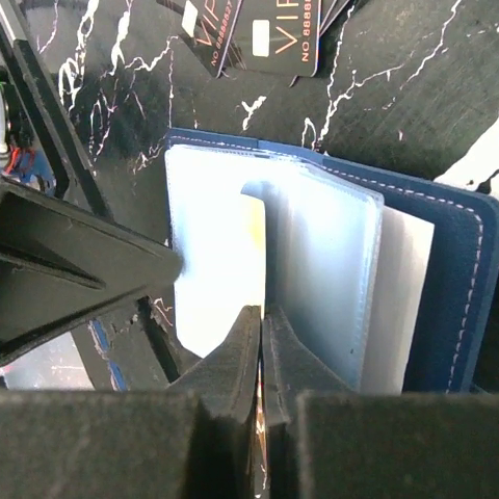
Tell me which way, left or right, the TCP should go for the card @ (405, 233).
right
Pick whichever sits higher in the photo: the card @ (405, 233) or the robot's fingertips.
the card @ (405, 233)
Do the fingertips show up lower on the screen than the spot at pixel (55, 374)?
no
